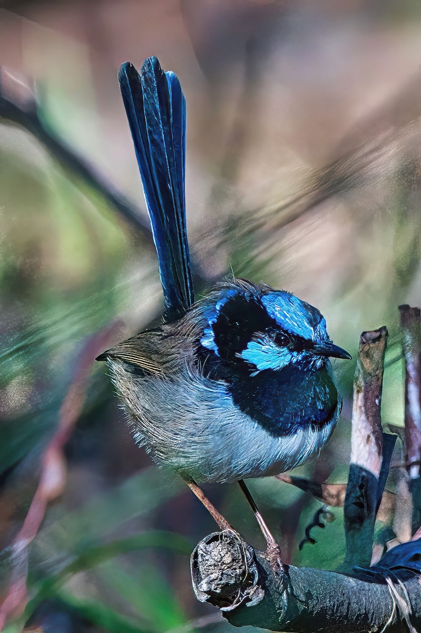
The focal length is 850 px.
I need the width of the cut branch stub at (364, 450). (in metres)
About 0.007 metres across.
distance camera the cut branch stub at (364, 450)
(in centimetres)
Its depth is about 20.7 centimetres.
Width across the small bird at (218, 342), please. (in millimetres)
Maybe 47 millimetres.
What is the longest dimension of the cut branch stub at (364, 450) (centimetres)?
That's around 5.7 centimetres.
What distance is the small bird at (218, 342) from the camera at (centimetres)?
Roughly 19.0 centimetres from the viewpoint.
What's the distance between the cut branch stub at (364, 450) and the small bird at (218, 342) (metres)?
Roughly 0.048 metres in a straight line.
